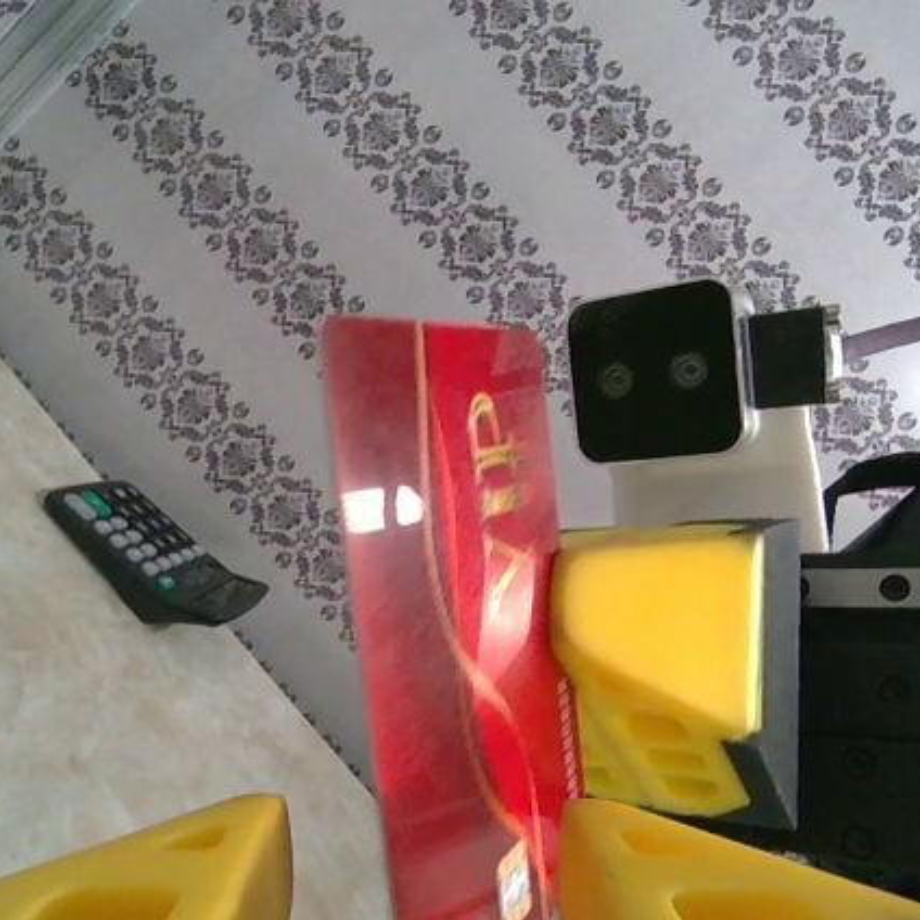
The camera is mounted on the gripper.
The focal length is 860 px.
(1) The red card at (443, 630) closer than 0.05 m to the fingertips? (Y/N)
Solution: Y
